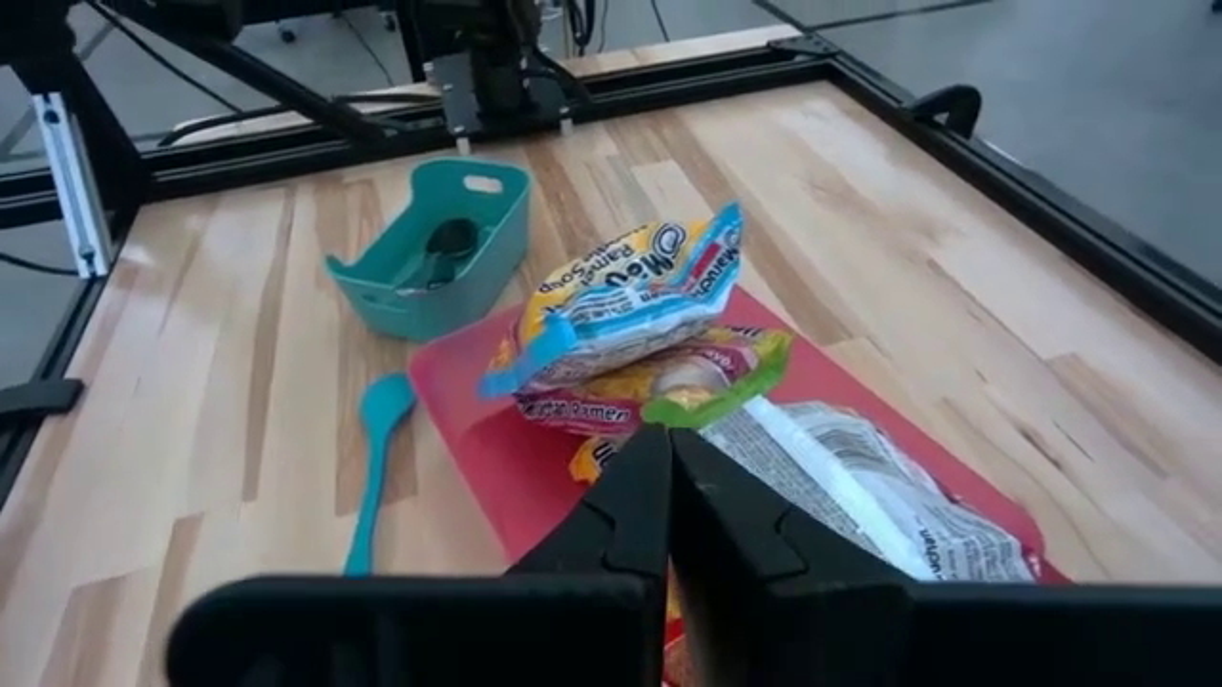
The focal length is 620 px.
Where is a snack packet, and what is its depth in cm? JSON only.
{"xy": [638, 294], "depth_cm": 28.6}
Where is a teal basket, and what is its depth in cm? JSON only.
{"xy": [464, 189], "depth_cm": 50.4}
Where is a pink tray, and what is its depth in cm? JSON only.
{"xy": [510, 457], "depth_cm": 35.9}
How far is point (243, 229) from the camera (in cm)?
54.8
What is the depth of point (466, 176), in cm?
50.1
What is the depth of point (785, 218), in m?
0.52
